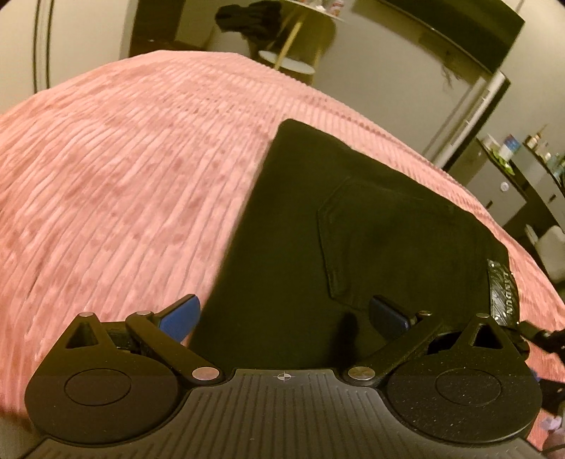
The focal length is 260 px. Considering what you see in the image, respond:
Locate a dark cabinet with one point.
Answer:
[501,184]

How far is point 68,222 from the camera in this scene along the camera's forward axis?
6.57 inches

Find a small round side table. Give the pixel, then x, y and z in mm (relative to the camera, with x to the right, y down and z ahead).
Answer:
(300, 21), at (108, -1272, 1185)

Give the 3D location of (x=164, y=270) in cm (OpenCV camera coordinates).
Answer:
(-9.0, 2.5, 18.7)

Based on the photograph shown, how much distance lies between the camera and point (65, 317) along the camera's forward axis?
0.129 meters

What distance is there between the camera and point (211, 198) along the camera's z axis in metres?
0.244

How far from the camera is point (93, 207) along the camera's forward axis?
18.6 centimetres

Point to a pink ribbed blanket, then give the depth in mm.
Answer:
[123, 169], 222 mm

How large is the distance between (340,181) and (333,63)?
1.831 metres

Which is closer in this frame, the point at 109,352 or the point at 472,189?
the point at 109,352

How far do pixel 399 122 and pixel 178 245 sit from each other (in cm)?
195.0

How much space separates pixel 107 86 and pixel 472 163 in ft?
5.873

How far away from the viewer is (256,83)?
407mm

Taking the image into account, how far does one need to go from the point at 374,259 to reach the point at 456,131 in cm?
171.8

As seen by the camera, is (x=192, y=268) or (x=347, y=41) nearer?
(x=192, y=268)

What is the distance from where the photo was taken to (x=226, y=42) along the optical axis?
139.6cm

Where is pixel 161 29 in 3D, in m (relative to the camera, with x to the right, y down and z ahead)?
(-1.109, -1.903, 1.687)

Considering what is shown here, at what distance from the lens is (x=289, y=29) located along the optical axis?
138.2 cm

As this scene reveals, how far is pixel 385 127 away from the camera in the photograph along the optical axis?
1.759 metres
